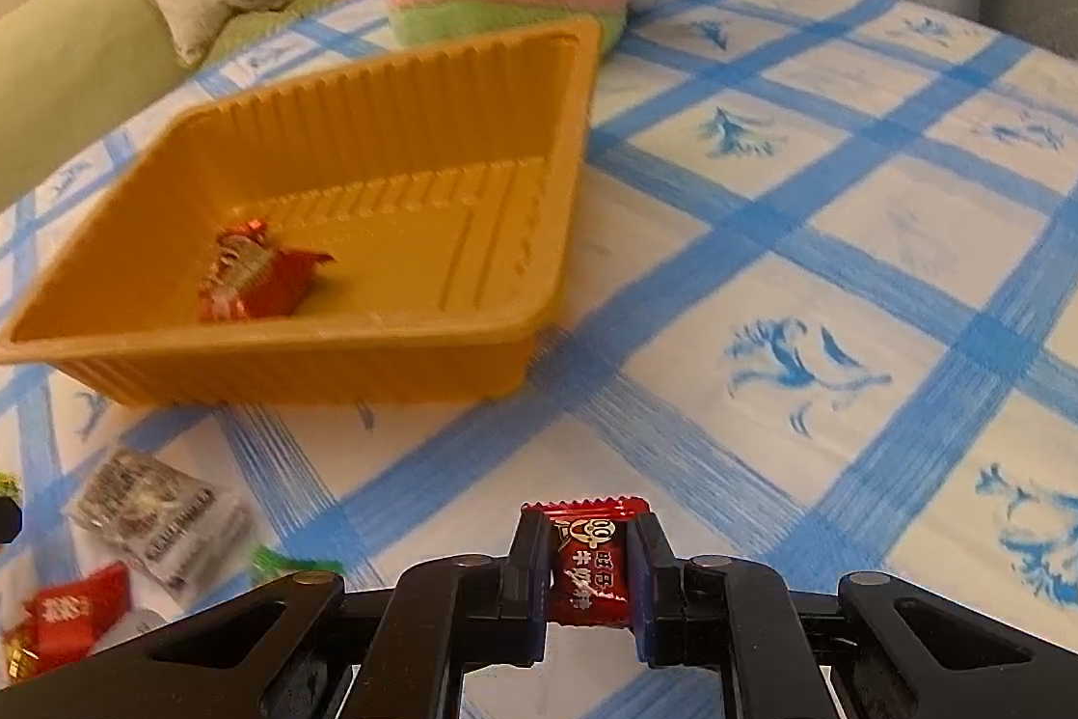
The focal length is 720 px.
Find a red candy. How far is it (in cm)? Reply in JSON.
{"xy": [586, 593], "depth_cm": 12.9}
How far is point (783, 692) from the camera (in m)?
0.064
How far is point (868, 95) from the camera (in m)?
0.385
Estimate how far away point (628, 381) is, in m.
0.262
